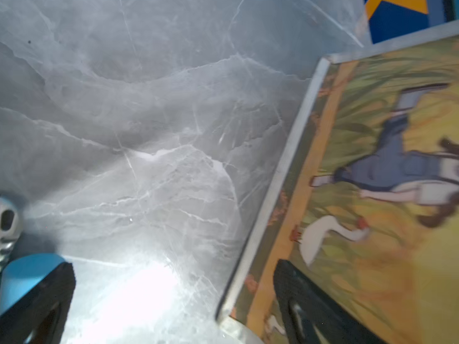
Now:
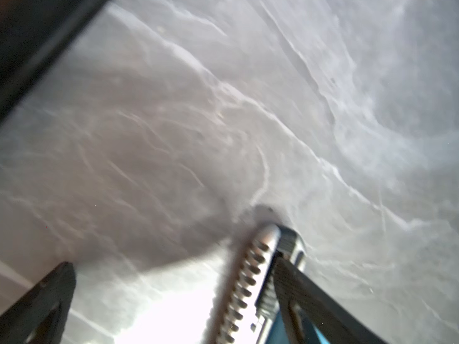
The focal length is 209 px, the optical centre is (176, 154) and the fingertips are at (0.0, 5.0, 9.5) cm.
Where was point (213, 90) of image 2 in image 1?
out of view
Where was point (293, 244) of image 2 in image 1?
out of view
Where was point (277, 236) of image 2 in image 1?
out of view
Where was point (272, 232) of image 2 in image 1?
out of view
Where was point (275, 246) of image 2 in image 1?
out of view
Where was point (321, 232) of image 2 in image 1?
[59, 187]
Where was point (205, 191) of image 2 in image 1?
out of view
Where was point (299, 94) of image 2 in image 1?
out of view
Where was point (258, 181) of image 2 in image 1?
out of view
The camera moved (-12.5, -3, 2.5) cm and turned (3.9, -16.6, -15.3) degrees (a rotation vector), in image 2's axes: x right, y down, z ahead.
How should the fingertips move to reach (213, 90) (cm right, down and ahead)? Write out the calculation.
Same point in image 1: out of view, so can't triangulate
Depth by eye ≈ 11.0 cm
Right of the camera ≈ 1.9 cm
Down from the camera ≈ -3.1 cm
Offset = (right, down, depth) − fingertips = (1.9, -3.1, 11.0) − (0.0, 5.0, 9.5) = (1.9, -8.1, 1.5) cm
Is that point where the fingertips would close? no
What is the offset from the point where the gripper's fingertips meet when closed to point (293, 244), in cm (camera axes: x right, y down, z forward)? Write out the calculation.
Same point in image 1: out of view, so can't triangulate
Depth by eye ≈ 10.7 cm
Right of the camera ≈ 6.0 cm
Down from the camera ≈ 4.3 cm
Offset = (right, down, depth) − fingertips = (6.0, 4.3, 10.7) − (0.0, 5.0, 9.5) = (6.0, -0.7, 1.2) cm
Is that point where the fingertips would close? no
